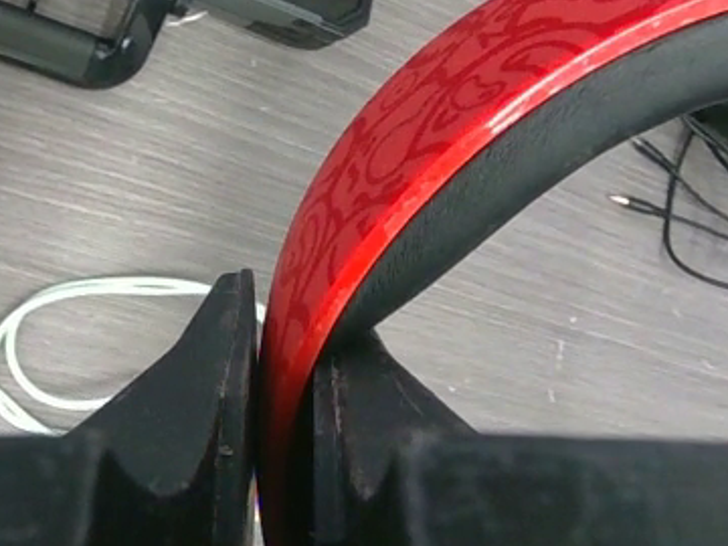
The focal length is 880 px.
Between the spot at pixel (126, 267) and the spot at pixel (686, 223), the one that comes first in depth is the spot at pixel (126, 267).
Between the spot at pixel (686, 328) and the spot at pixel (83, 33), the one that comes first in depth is the spot at pixel (83, 33).
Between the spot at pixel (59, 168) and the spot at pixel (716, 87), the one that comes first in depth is the spot at pixel (716, 87).
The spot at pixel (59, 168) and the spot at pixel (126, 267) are 5.9 cm apart.
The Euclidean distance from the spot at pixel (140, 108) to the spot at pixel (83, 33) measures 5.1 cm.
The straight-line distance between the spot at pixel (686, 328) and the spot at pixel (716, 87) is 57.4 cm.
